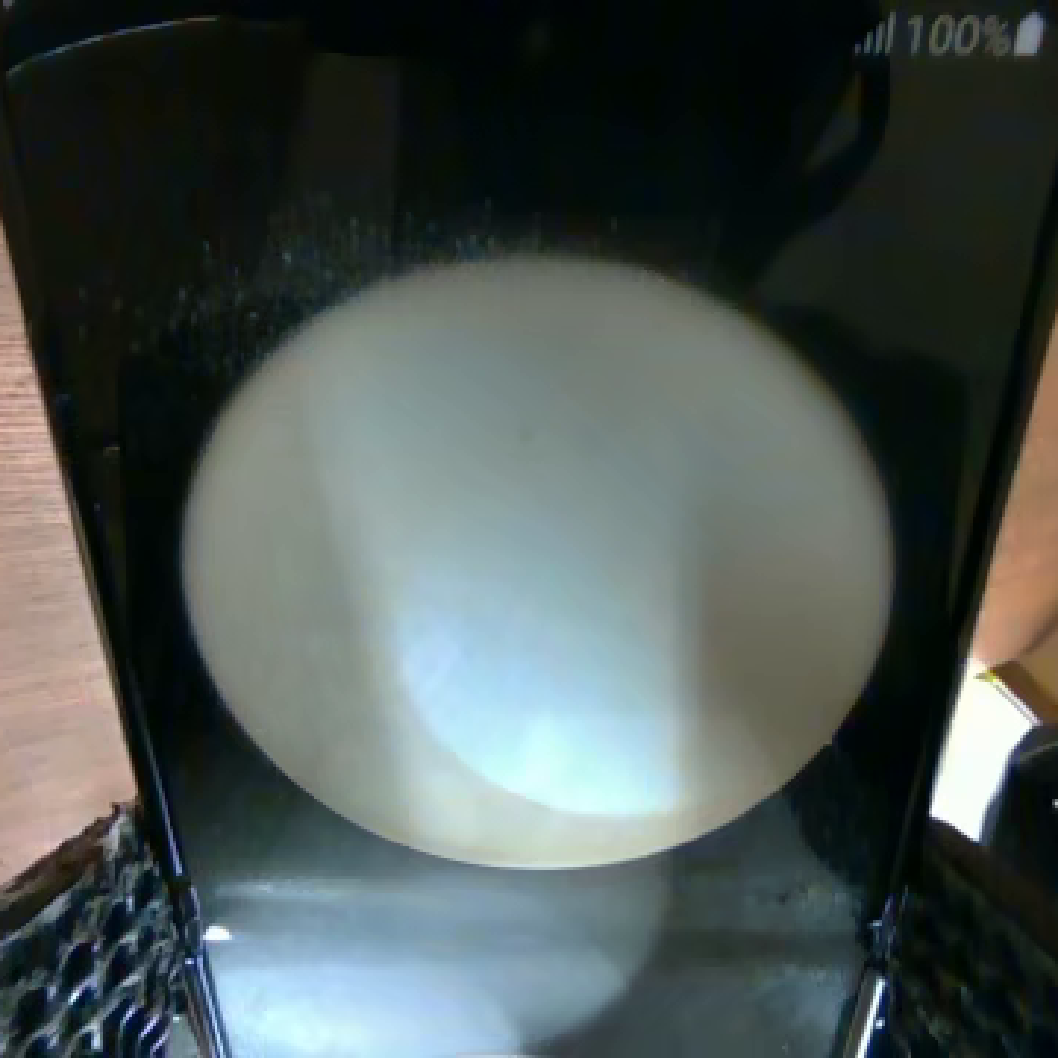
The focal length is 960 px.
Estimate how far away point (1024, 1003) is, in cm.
7.3
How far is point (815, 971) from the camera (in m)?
0.096
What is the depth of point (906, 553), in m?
0.077
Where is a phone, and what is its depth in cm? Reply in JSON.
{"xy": [806, 151], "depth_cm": 6.4}
